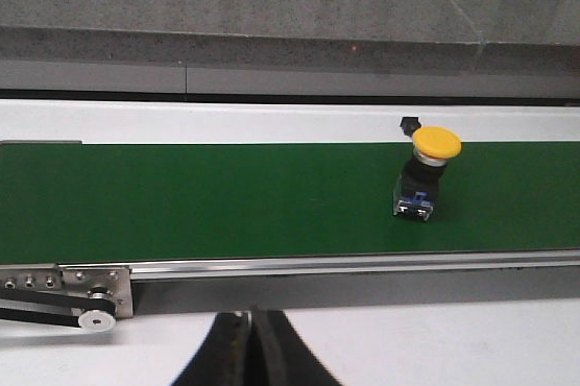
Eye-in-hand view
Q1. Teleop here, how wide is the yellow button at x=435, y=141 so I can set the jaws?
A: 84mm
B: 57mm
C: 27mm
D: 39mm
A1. D

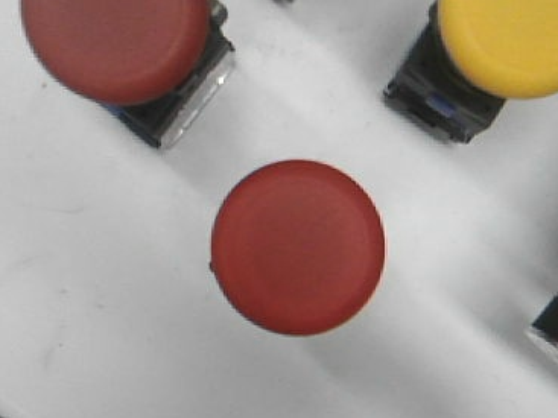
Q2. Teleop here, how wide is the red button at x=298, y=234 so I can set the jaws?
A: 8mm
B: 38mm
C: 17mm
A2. B

